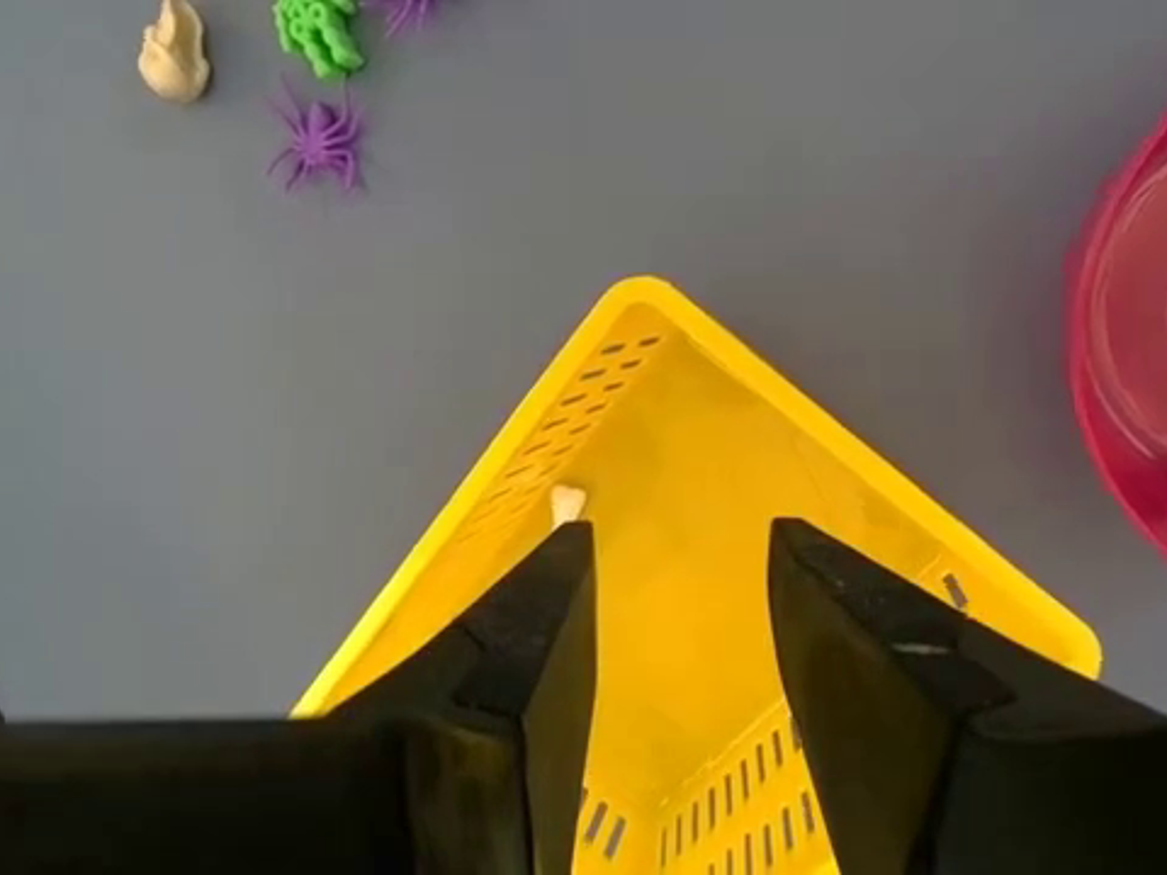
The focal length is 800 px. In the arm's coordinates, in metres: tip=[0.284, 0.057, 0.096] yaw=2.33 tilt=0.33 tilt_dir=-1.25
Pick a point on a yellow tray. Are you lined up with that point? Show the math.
Yellow tray: at (660, 421)
Where the gripper would land: (760, 426)
Gap right in the picture ≈ -0.026 m
Gap up in the picture ≈ 0.000 m
Picture right, in the arm's axes = (cos(yaw), sin(yaw)) = (cos(2.33), sin(2.33)) = (-0.688, 0.725)
Picture up, in the arm's axes = (-sin(yaw), cos(yaw)) = (-0.725, -0.688)
Move = gap right × picture right + gap up × picture up = -0.026 × (-0.688, 0.725) + 0.000 × (-0.725, -0.688) = (0.018, -0.019) m
Goal = tip + move = (0.284, 0.057) + (0.018, -0.019) = (0.302, 0.038) m
Distance to move = √(0.018² + (-0.019)²) = 0.026 m
Lined up (within 0.02 m)? 0.026 ≥ 0.02, so no
